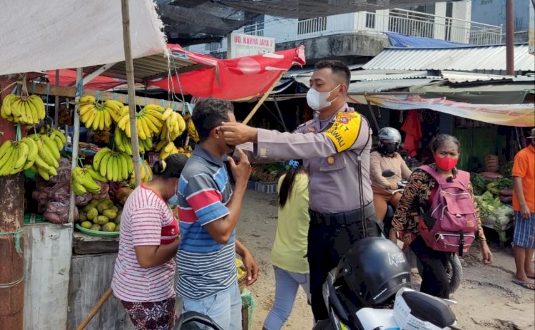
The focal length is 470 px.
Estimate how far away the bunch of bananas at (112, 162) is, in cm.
340.6
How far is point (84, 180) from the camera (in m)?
3.20
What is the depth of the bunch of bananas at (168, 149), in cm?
372.7
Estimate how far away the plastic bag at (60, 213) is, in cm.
320.3
